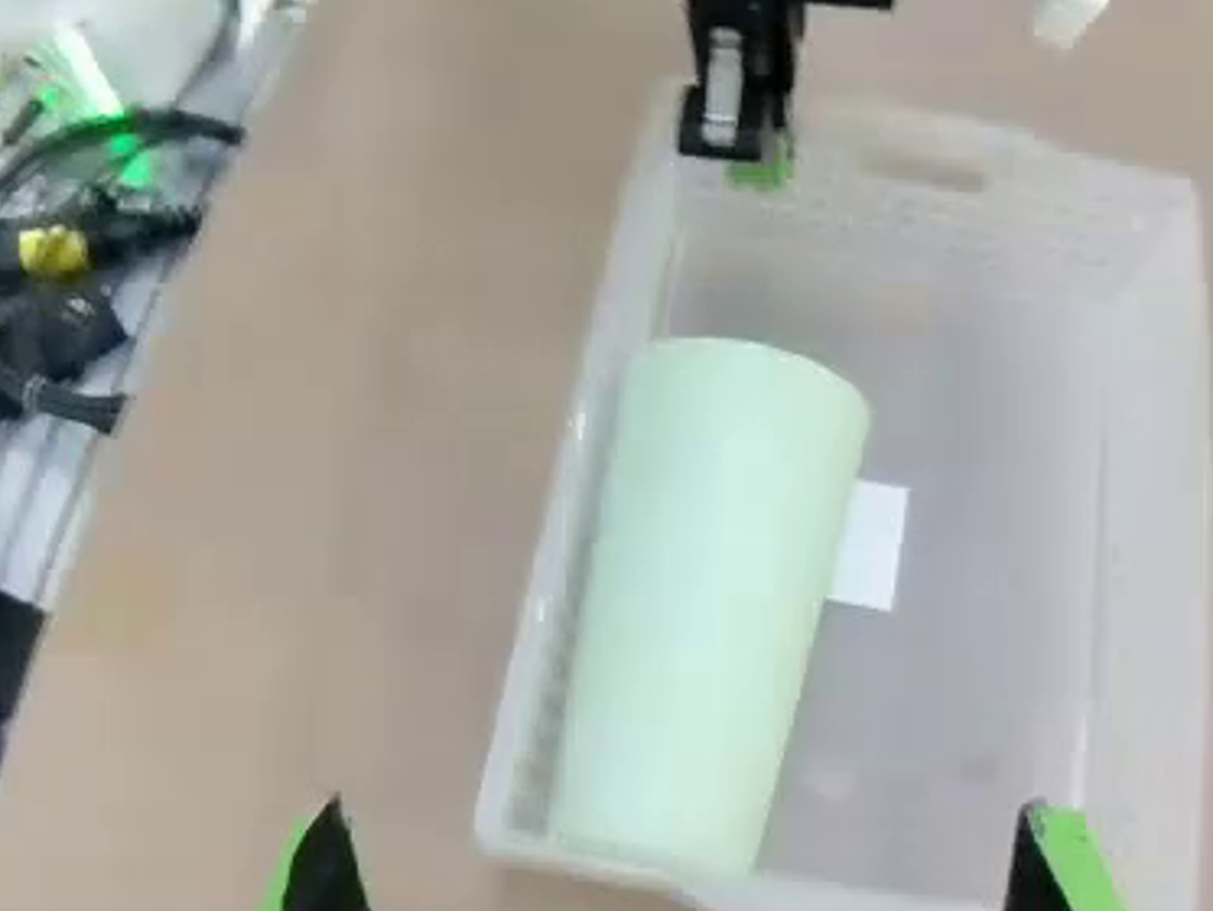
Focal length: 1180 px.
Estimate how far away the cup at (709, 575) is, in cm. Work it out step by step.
True span ≈ 15.4 cm
Edge pixels: (650, 856), (758, 344)
Span in pixels = √((758 − 650)² + (856 − 344)²) = 523 px
Depth = focal length × true span / span in pixels = 1180 × 15.4 / 523 = 34.7 cm
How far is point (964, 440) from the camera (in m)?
0.46
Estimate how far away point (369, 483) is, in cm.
44.3
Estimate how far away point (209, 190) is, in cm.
67.6
